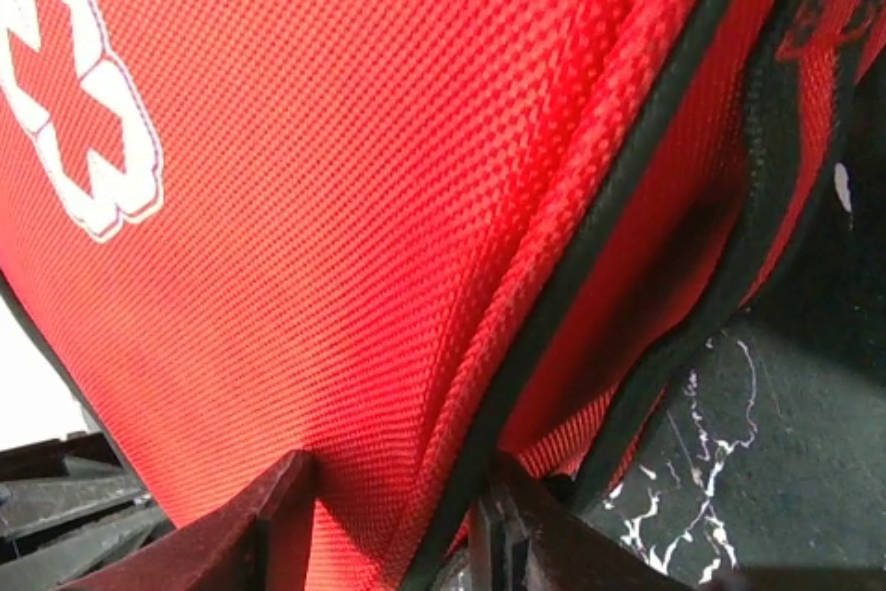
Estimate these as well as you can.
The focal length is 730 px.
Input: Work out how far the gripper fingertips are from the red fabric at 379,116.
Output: About 0.071 metres
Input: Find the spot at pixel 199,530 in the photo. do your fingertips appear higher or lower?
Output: Higher
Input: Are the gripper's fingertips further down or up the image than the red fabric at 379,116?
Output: Down
